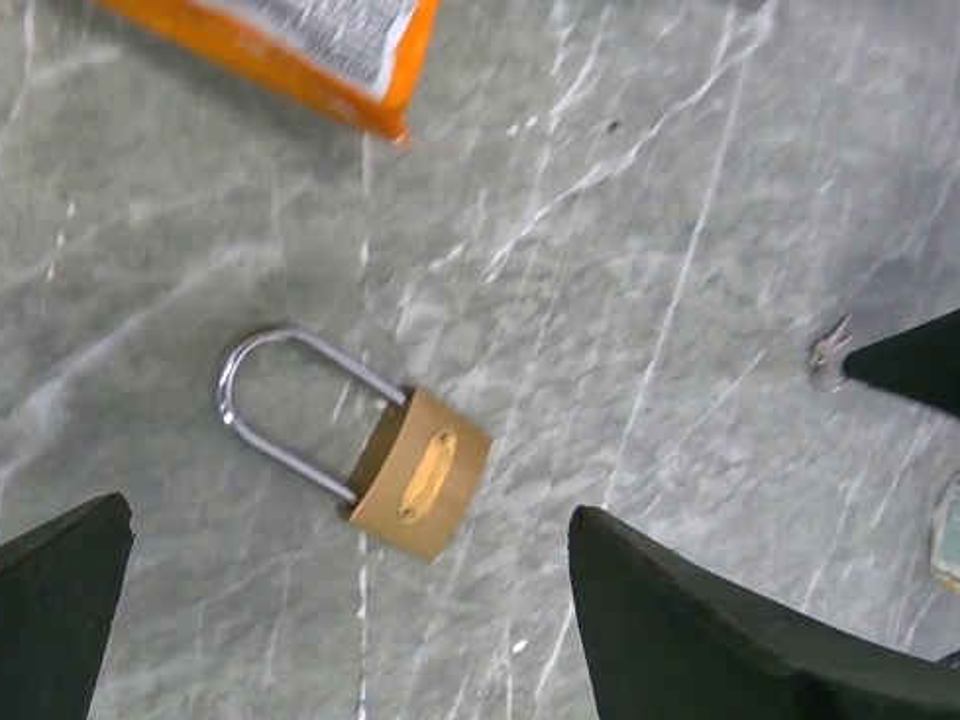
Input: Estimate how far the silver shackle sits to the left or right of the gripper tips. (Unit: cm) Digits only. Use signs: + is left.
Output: +3.1
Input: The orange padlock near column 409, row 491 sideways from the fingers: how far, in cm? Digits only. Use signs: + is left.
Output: -1.6
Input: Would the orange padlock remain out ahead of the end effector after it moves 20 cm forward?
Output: No
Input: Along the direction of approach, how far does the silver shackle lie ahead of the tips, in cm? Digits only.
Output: 11.1
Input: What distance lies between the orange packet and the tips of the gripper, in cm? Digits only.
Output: 12.6
